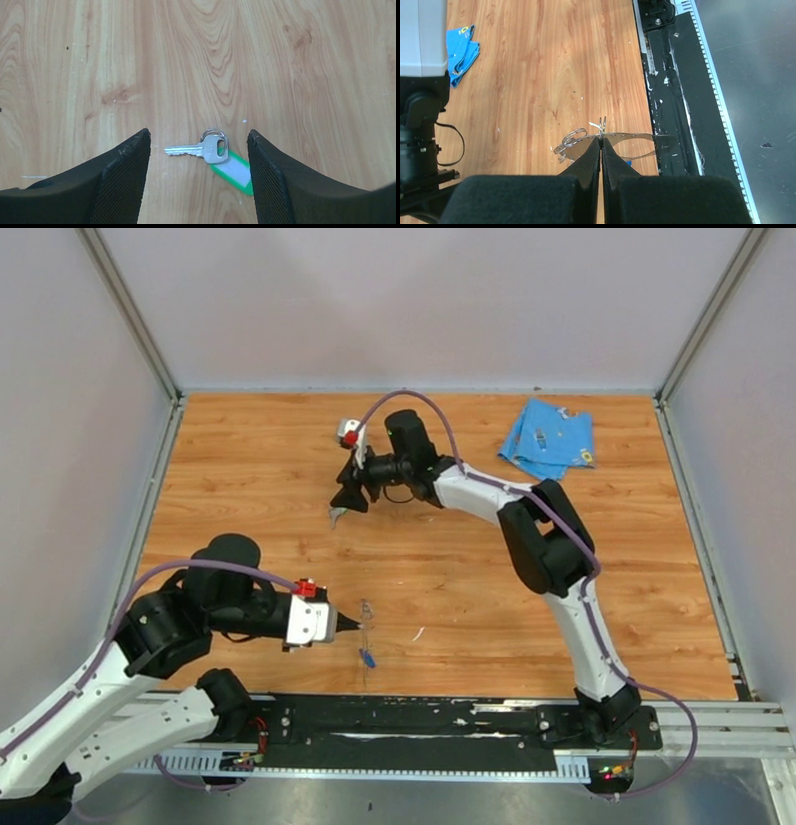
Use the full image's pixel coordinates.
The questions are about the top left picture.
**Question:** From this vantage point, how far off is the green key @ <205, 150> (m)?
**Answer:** It's 0.219 m away.

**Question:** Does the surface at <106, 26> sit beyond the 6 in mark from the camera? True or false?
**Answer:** true

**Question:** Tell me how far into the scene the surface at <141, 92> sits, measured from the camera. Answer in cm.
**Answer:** 25.0 cm.

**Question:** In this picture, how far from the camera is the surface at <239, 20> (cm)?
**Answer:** Around 26.3 cm.

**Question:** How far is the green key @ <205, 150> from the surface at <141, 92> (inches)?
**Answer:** approx 3.2 in

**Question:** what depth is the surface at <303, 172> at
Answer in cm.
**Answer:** About 8.7 cm from the camera.

